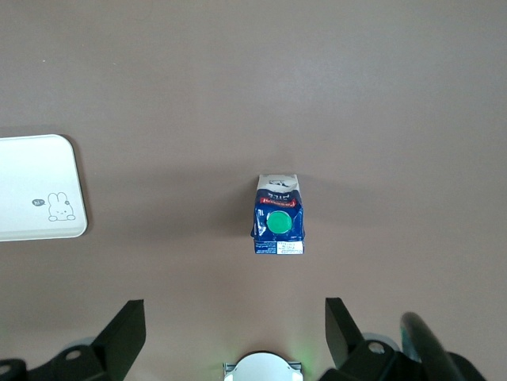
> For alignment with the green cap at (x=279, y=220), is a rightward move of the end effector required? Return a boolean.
True
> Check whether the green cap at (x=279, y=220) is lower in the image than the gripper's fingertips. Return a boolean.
False
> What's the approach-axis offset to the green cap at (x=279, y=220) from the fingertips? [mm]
268
